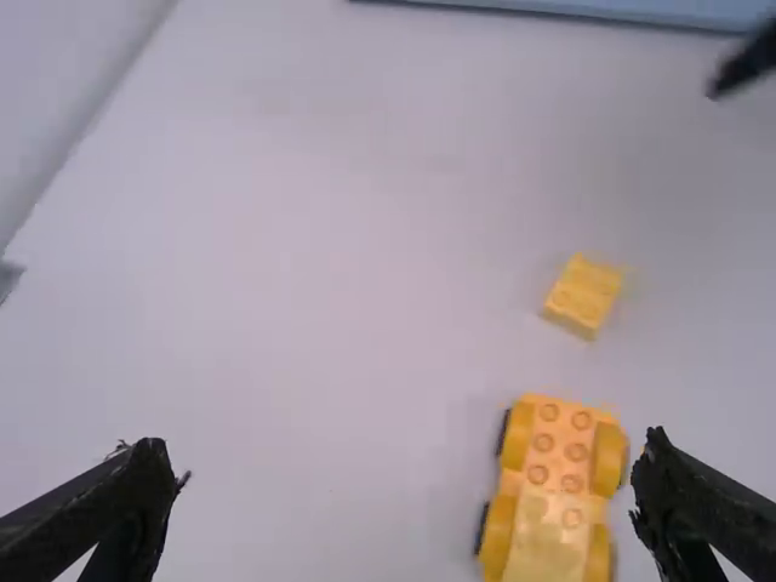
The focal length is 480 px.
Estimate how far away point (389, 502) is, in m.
0.26
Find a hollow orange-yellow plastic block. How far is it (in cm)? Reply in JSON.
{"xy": [580, 300], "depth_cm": 26.7}
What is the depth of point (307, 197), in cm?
35.6
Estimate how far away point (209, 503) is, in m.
0.27
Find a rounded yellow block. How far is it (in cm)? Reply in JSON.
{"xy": [518, 433], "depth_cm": 23.0}
